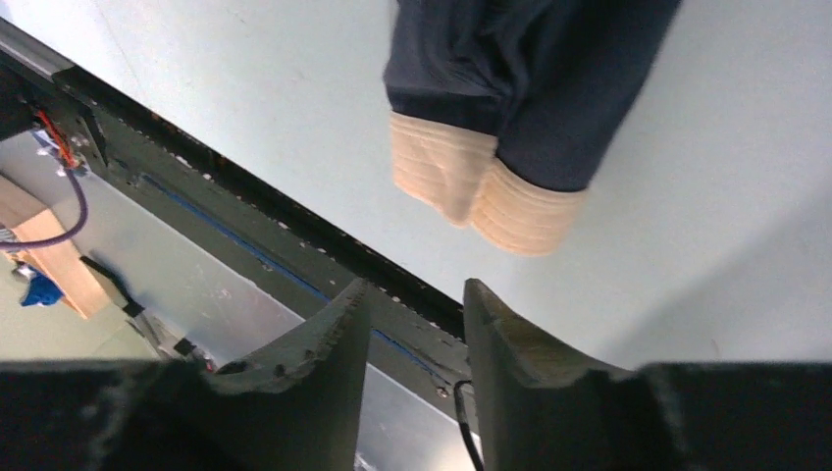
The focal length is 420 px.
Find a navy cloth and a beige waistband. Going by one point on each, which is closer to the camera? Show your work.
Navy cloth: pixel (521, 71), depth ≈ 13.7 cm
Beige waistband: pixel (448, 172), depth ≈ 16.5 cm
Compare the depths: 13.7 < 16.5
Closer to the camera: navy cloth
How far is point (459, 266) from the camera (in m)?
0.252
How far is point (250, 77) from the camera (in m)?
0.239
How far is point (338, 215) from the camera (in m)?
0.280
